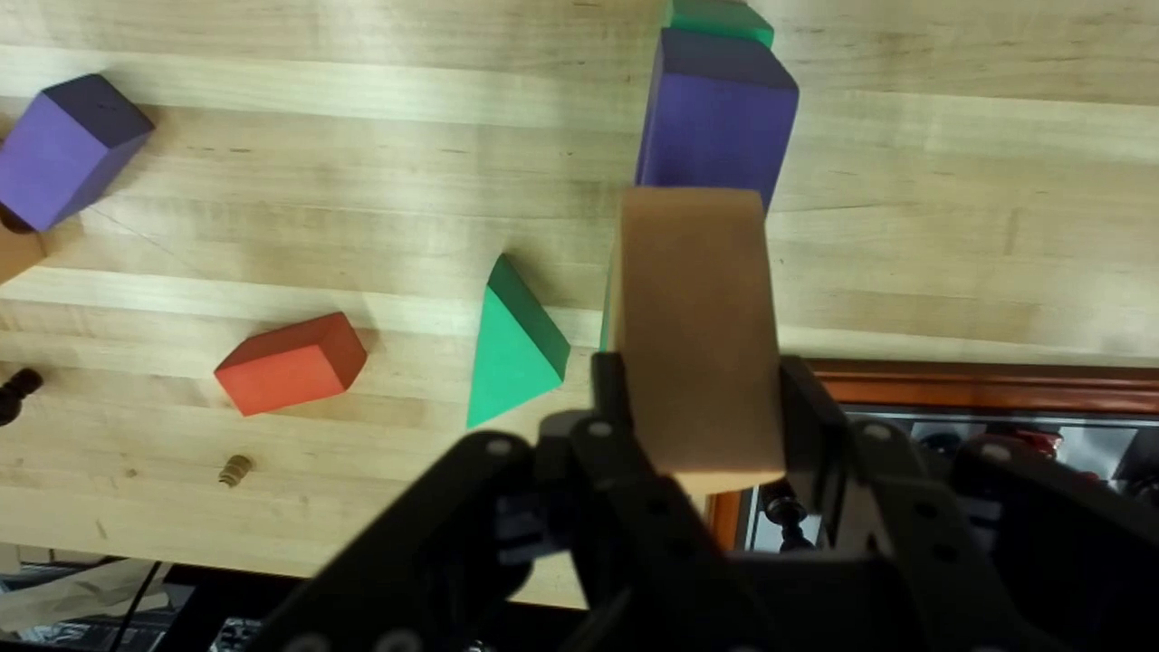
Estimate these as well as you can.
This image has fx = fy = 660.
- If a person looks straight into the lens, is the green triangle on their left side relative to the red block seen at <282, 373>?
- yes
- If this photo were printed on clear film and viewed from the back, would the red block seen at <282, 373> be on the left or right of the green triangle?
- right
